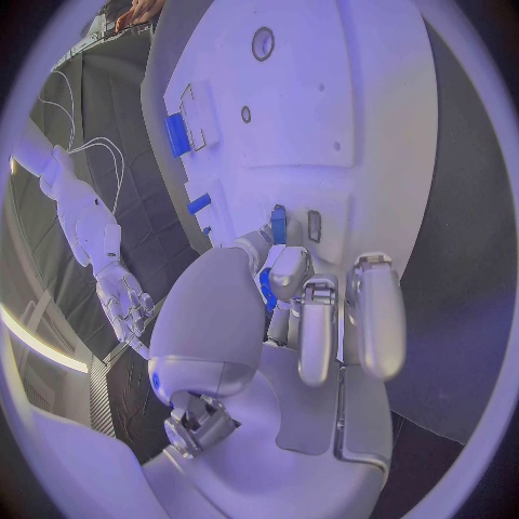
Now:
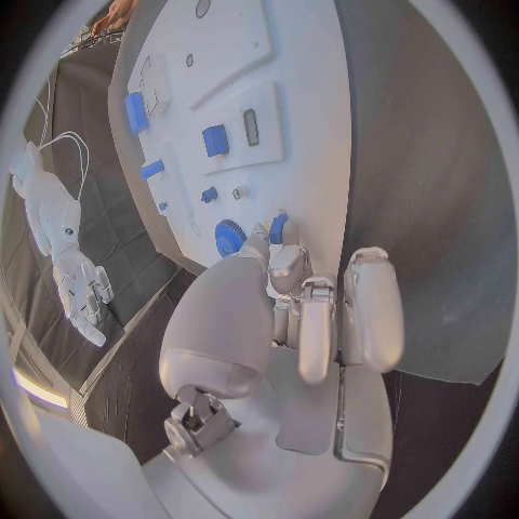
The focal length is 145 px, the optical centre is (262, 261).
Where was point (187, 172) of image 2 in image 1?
[237, 215]
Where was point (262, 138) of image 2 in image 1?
[324, 241]
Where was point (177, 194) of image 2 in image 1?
[225, 229]
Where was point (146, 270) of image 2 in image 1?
[178, 257]
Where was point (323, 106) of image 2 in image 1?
[389, 239]
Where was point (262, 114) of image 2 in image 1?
[329, 222]
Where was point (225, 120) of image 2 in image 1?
[287, 203]
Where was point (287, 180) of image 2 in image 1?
[339, 276]
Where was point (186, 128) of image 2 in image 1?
[239, 179]
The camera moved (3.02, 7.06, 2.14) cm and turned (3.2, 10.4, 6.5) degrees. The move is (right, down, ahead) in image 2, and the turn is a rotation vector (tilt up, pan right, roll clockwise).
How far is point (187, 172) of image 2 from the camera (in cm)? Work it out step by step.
Match in image 1: (237, 215)
Lens distortion: too large to triangulate
Depth by eye ~ 18.8 cm
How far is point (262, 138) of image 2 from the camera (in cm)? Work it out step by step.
Match in image 1: (324, 241)
Lens distortion: too large to triangulate
Depth by eye ~ 10.5 cm
